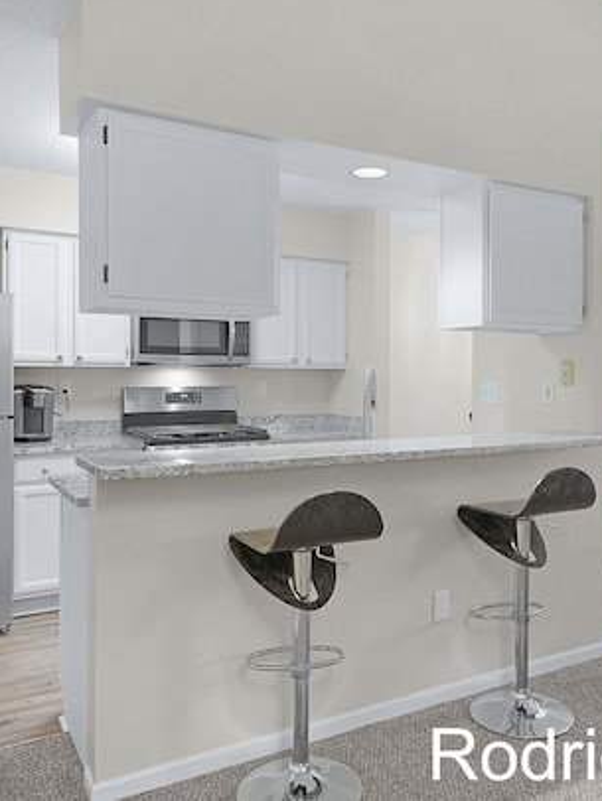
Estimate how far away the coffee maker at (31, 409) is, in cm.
422.5
